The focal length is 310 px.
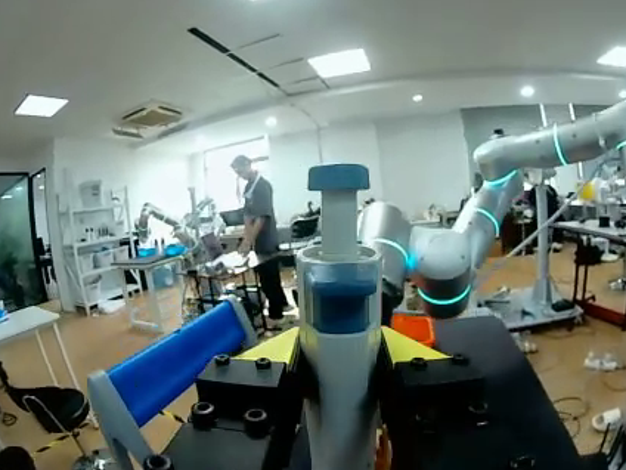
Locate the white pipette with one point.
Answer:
(340, 359)

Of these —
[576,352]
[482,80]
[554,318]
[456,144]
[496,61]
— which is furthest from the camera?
[456,144]

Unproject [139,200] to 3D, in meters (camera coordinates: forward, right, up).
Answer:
(4.947, -3.098, 0.562)

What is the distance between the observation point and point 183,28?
193.7cm

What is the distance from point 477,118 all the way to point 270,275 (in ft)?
14.788

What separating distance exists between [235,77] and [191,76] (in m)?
0.520

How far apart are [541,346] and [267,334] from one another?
2.270m

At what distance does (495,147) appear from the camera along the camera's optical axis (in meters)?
0.657

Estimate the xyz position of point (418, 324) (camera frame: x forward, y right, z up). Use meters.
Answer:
(0.779, 0.276, -0.242)

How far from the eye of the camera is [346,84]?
12.323ft

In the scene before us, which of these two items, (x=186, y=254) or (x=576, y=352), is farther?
(x=186, y=254)

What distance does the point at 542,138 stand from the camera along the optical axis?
1.787 ft

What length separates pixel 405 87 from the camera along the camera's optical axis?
374.3 cm

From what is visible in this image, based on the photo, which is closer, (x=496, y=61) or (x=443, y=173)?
(x=496, y=61)

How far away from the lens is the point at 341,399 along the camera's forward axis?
9.6 cm

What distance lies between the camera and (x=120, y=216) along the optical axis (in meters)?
4.443

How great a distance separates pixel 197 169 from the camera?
6.198 meters

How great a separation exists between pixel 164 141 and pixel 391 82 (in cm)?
379.4
